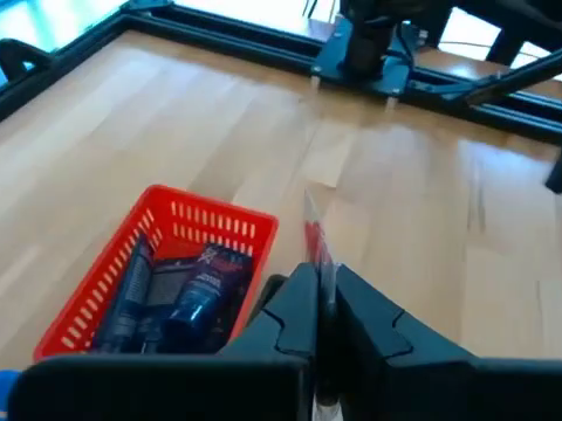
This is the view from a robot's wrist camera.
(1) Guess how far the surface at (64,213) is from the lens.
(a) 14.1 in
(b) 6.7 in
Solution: a
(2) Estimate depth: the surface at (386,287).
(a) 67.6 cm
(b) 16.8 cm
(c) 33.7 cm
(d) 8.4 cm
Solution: c
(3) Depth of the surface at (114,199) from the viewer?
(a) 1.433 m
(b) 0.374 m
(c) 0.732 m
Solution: b
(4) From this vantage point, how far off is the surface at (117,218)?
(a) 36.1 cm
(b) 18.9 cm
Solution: a
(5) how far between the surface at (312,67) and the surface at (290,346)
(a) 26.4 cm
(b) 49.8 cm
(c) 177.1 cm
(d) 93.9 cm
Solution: b
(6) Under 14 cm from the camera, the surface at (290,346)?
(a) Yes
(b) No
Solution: a
